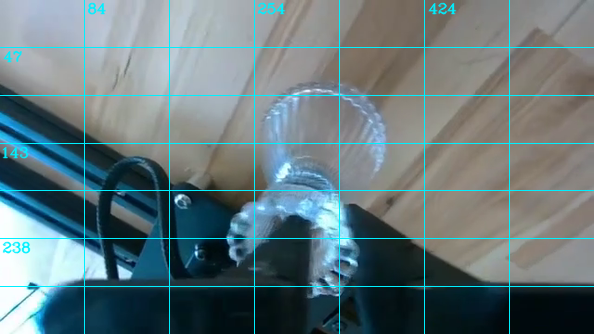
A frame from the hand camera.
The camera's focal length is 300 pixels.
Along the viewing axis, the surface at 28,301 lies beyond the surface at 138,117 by 108 mm.
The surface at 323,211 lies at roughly 93 mm from the camera.
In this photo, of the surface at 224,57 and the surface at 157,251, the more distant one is the surface at 157,251.
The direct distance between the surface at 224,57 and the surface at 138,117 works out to 72 mm.
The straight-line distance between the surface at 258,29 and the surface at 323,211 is 111 mm.
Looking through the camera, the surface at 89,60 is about 178 mm away.
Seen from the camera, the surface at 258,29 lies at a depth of 157 mm.
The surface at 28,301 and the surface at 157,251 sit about 216 mm from each other.
